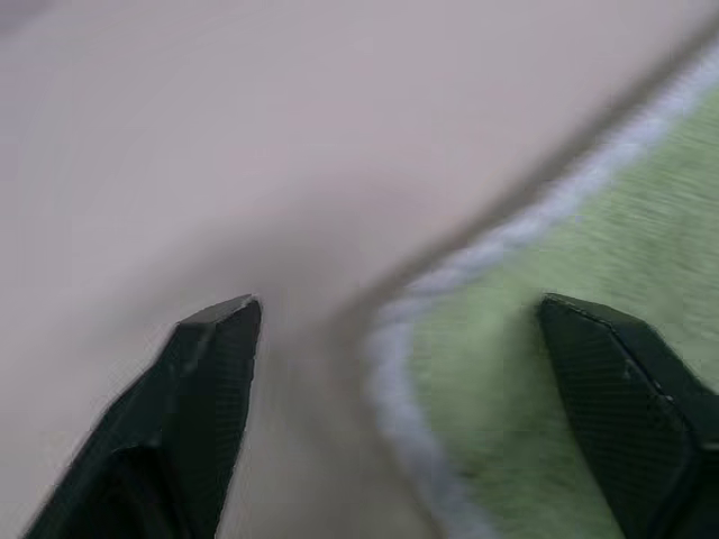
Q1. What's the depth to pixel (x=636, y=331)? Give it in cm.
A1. 7.2 cm

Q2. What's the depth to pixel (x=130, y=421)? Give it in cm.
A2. 6.1 cm

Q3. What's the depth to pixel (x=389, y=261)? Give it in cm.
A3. 11.8 cm

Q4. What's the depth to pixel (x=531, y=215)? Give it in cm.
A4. 11.1 cm

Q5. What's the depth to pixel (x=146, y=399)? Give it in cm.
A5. 6.2 cm

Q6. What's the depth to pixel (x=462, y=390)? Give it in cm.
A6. 10.0 cm

